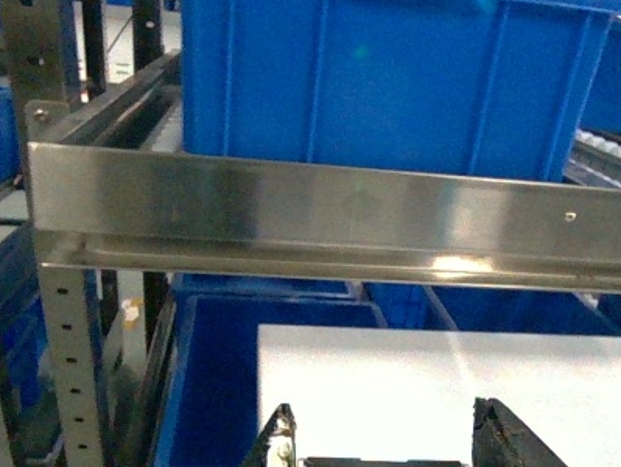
<question>Check which of the surface at column 75, row 179 and the surface at column 326, row 290 is farther from the camera.</question>
<answer>The surface at column 326, row 290.</answer>
<question>Give me the depth of the surface at column 72, row 158. [centimetres] Roughly is fine. Write numbers in words.</question>
<answer>Forty-eight centimetres.</answer>
<question>What's the distance to the surface at column 100, row 355 from the camera position in centimetres? Roughly is fine. Write numbers in words.</question>
<answer>Seventy-seven centimetres.</answer>
<question>camera to the surface at column 582, row 461 distance pls
[centimetres] Roughly is fine. Write numbers in words.</question>
<answer>Forty-nine centimetres.</answer>
<question>Estimate the distance from the camera to the surface at column 106, row 413. [centimetres] Roughly is fine. Write numbers in words.</question>
<answer>Eighty-one centimetres.</answer>
